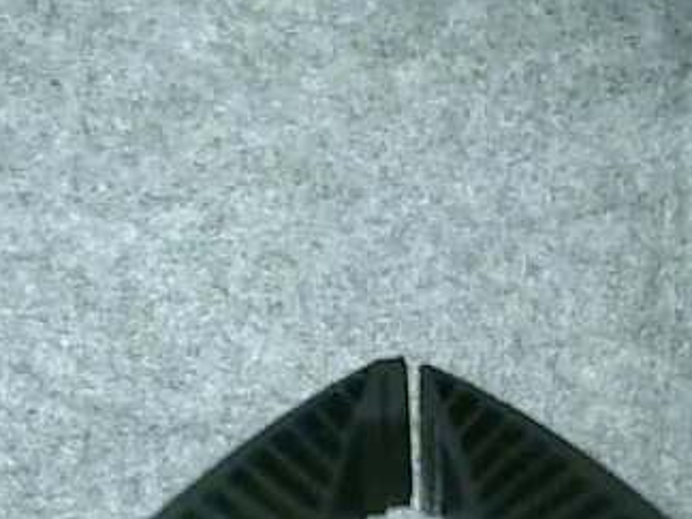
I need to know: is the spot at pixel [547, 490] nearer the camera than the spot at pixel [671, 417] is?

yes

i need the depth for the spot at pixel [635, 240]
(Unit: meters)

0.215 metres

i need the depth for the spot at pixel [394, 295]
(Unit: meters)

0.234 metres

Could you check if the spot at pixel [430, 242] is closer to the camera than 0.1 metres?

no

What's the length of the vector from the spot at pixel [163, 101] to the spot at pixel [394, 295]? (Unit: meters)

0.071 metres

